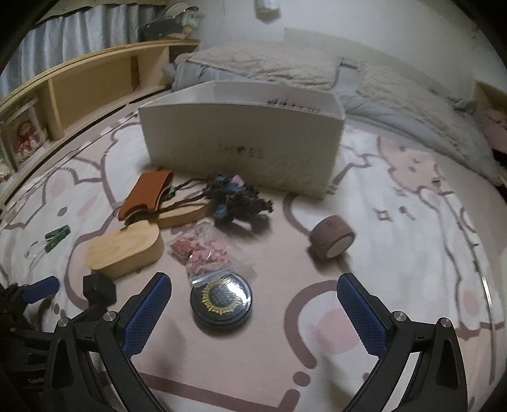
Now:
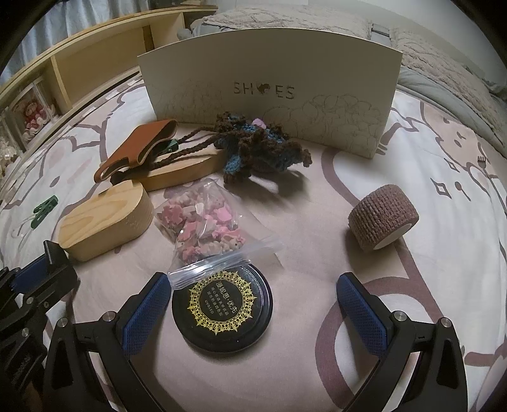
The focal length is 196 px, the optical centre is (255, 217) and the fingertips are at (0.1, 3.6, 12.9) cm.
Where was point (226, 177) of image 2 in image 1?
[216, 220]
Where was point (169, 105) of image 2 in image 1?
[163, 155]
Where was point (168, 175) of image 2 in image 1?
[174, 218]
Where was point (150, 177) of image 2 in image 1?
[160, 218]
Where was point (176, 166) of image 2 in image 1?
[180, 211]
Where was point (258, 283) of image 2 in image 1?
[242, 285]
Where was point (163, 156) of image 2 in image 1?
[167, 202]
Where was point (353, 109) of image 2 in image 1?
[307, 165]
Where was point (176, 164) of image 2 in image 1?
[180, 209]
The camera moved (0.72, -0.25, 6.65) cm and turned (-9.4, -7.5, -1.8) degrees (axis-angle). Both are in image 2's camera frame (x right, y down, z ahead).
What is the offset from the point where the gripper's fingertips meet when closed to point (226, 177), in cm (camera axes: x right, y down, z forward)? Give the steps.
Match in image 1: (216, 220)
Lens distortion: small
With the camera's turn undone = (216, 220) rotated by (9.4, 7.5, 1.8) degrees = (242, 187)
Parallax in x = 242 - 226 = 16 px
Pixels from centre = 242 - 255 = -13 px
Depth = (focal length * move right - pixels from centre * move ahead) / parallax = (196 * 0.72 - (-13) * 6.65) / 16 = (141.12 - (-86.45)) / 16 = 227.57 / 16 = 14.2 cm
Right of the camera = (x - centre x) * depth / focal length = (226 - 255) * 14.2 / 196 = -2.1 cm
Down from the camera = (y - centre y) * depth / focal length = (177 - 217) * 14.2 / 196 = -2.9 cm
From the fingertips = (right, down, depth) - fingertips = (-2.1, -2.9, 14.2) - (0.1, 3.6, 12.9) = (-2.2, -6.5, 1.3) cm
Between the fingers? no
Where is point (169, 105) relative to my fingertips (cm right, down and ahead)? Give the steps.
Match in image 1: (163, 155)
Lens distortion: too large to triangulate
Estimated depth ≈ 21.3 cm
Right of the camera ≈ -11.6 cm
Down from the camera ≈ -15.0 cm
From the fingertips = (right, down, depth) - fingertips = (-11.6, -15.0, 21.3) - (0.1, 3.6, 12.9) = (-11.7, -18.6, 8.4) cm
Between the fingers? no
